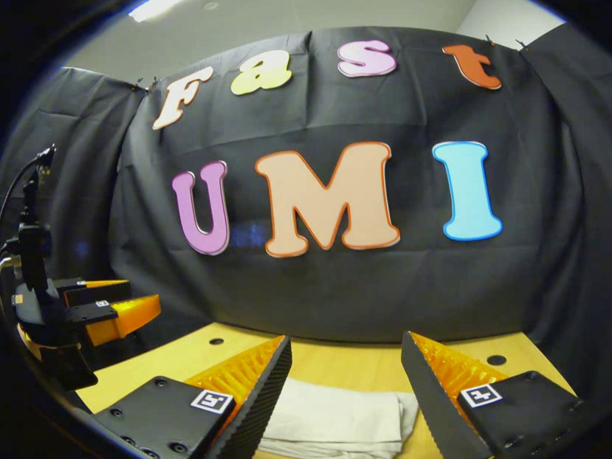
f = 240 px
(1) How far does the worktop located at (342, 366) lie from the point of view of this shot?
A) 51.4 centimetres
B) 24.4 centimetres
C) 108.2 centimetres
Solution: A
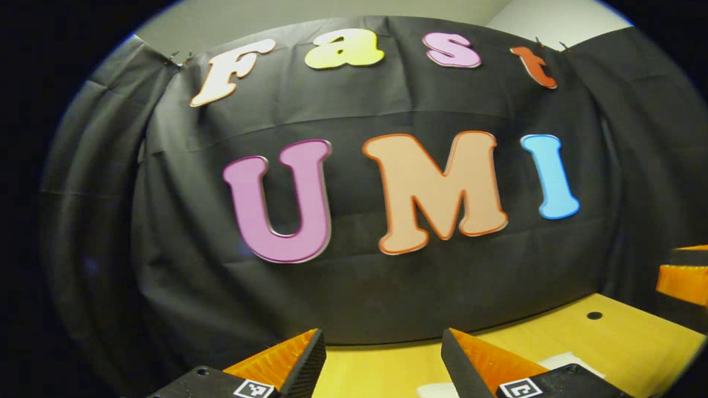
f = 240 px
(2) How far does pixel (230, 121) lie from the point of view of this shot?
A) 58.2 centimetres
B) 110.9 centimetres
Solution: A
